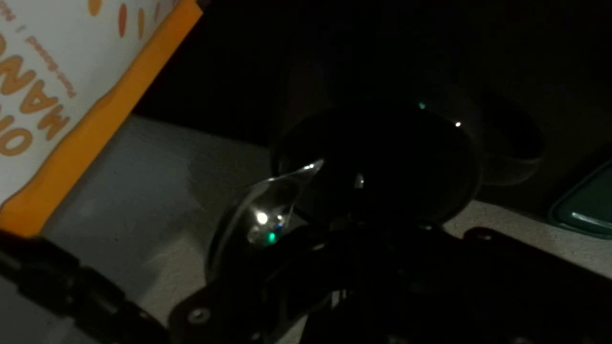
Input: Let me know whether the spot at pixel (105, 238) is farther from the camera than 100 millimetres. Yes or no?
Output: yes
Input: What's the z-distance of the spot at pixel (264, 287) from the camera?
Output: 94 millimetres
Input: At what distance from the camera does the spot at pixel (106, 181) appear?
Output: 233 millimetres
